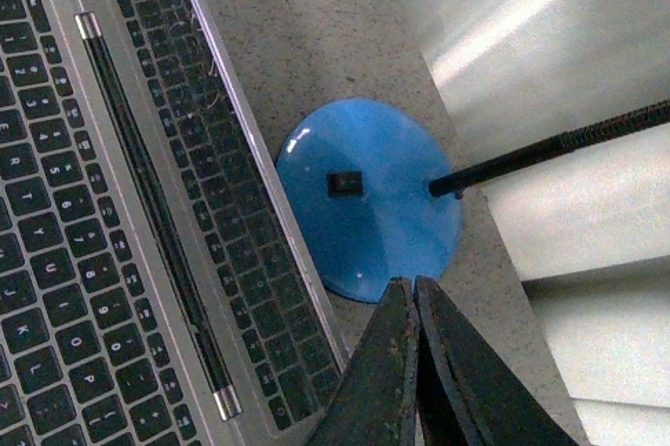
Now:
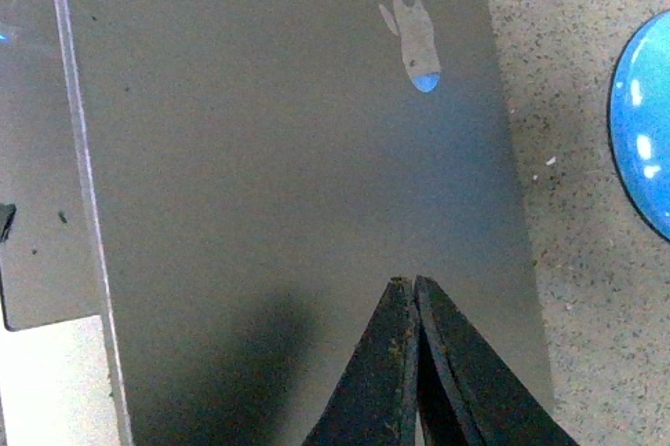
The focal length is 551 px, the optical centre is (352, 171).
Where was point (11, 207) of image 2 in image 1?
out of view
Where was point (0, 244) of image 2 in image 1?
out of view
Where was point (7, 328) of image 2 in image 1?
out of view
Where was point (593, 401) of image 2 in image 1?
out of view
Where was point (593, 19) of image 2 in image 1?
hidden
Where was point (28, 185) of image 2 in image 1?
out of view
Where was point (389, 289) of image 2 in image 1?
on the gripper
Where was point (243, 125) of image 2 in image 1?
out of view
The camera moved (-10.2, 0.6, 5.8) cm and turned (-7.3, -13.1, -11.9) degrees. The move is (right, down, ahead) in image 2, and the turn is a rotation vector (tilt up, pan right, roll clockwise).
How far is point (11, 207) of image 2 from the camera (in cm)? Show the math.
Match in image 1: out of view, so can't triangulate
Depth by eye: about 19.2 cm
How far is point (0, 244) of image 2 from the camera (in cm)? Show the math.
Match in image 1: out of view, so can't triangulate
Depth by eye: about 19.0 cm
